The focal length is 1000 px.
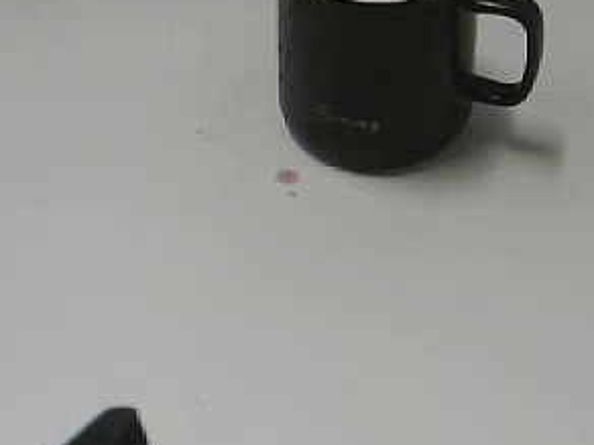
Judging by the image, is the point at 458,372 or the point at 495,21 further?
the point at 495,21

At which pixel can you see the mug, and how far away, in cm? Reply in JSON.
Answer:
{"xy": [377, 39], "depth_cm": 39.1}

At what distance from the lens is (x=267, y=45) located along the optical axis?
19.97 inches

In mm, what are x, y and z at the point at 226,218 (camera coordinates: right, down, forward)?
(-30, -2, 432)

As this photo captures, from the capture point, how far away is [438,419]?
1.189 ft

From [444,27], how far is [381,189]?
0.08 metres

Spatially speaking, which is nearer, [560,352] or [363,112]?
[560,352]

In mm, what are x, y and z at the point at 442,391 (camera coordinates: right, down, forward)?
(55, 64, 371)

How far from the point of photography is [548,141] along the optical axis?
1.493 feet

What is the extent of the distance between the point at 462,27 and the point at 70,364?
205 mm

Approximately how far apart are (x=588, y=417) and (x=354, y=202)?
5.47 inches

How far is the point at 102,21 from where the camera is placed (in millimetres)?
524

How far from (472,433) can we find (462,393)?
18 mm

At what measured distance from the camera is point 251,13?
52.5 centimetres

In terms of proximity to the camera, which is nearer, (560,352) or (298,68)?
(560,352)

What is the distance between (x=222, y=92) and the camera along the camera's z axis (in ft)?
1.59

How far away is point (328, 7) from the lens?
38.9 cm

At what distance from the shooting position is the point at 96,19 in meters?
0.53
